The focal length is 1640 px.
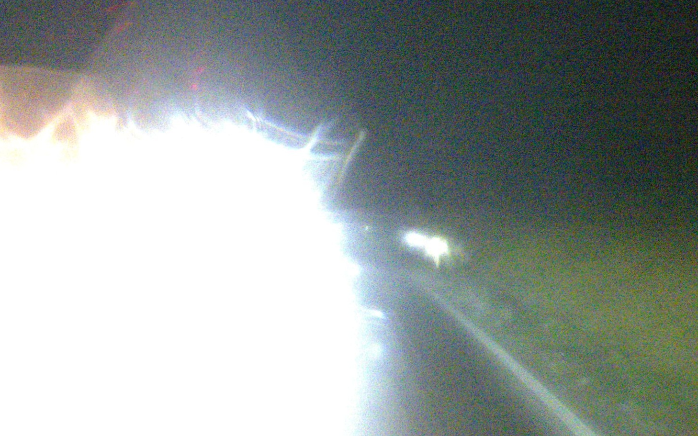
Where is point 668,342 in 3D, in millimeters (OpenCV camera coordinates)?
(3399, 1315, 17359)

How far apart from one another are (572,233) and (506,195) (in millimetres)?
24030

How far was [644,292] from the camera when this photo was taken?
901 inches

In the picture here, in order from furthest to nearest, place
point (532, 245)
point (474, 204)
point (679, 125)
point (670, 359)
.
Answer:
point (474, 204) → point (532, 245) → point (679, 125) → point (670, 359)

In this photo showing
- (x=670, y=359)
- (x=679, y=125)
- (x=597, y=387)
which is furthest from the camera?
(x=679, y=125)

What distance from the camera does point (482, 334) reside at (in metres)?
19.7

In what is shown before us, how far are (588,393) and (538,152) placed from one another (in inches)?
1654

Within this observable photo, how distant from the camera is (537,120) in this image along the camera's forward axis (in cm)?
5314

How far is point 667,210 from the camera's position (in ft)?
86.6

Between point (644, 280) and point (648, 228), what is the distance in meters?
4.61

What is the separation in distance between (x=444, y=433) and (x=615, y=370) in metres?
5.04

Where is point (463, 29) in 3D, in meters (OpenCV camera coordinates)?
(4.72, -7.76, 67.86)

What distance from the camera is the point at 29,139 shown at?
63.9ft

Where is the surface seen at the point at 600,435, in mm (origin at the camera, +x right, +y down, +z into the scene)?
(1707, 1472, 11098)

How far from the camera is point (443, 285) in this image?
32530mm

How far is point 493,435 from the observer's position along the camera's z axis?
10.9m

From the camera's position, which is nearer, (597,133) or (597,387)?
(597,387)

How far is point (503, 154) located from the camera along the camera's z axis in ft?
240

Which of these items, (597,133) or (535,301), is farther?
(597,133)

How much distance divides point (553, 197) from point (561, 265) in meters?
9.29

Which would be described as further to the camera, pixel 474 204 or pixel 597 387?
pixel 474 204

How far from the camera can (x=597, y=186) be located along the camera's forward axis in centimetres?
3765

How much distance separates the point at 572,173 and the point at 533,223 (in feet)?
21.1
